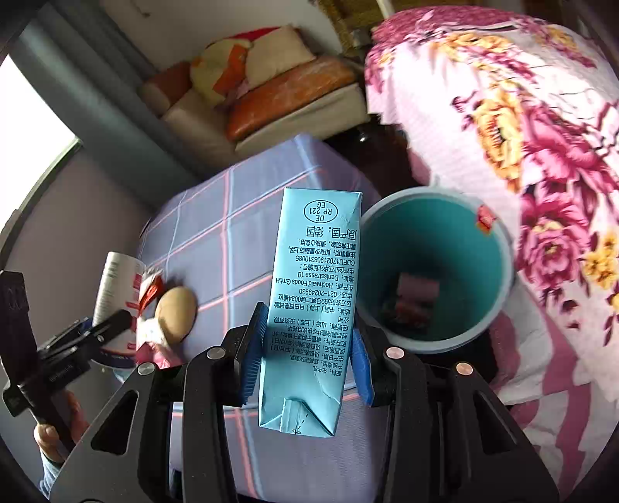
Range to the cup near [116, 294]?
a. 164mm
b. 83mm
a.
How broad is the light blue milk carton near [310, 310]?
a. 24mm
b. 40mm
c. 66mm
b.
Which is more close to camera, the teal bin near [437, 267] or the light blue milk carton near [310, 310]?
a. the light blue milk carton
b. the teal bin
a.
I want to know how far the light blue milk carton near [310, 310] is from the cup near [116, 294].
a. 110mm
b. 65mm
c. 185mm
c.
